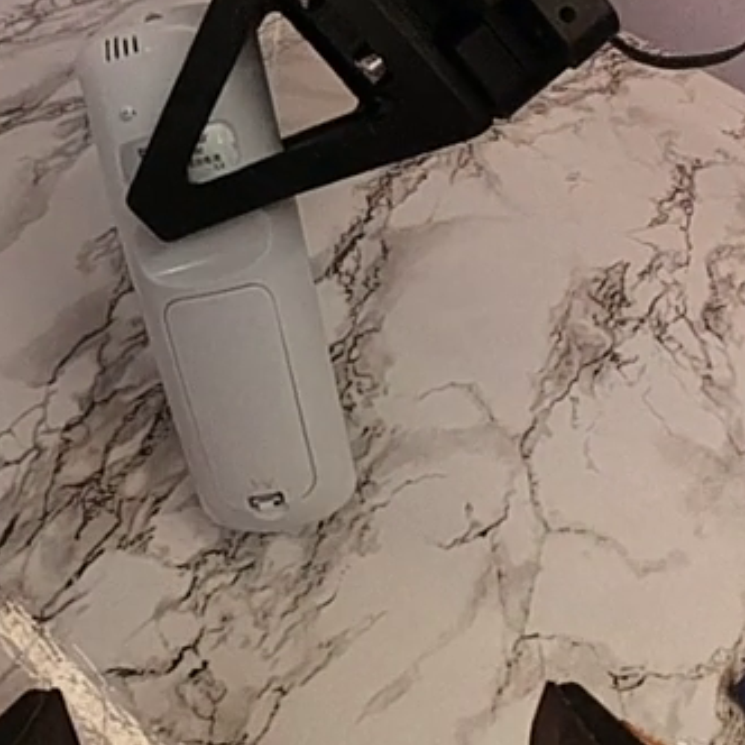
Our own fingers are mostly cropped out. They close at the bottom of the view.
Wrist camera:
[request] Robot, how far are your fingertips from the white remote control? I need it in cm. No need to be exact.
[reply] It's 11 centimeters.
